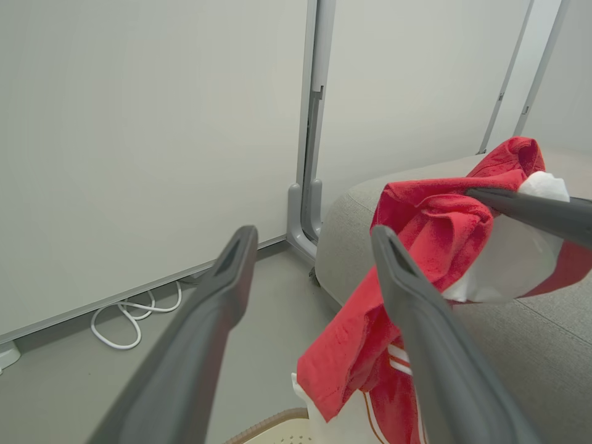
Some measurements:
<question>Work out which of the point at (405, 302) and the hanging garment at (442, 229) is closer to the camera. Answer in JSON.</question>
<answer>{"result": "point at (405, 302)"}</answer>
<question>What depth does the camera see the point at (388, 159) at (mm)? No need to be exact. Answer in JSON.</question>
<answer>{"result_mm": 1039}</answer>
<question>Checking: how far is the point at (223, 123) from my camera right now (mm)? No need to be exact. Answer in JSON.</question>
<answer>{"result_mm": 656}</answer>
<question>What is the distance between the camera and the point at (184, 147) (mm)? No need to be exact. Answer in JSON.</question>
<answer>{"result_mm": 632}</answer>
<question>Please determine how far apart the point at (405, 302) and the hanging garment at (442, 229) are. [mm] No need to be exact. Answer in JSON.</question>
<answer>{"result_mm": 127}</answer>
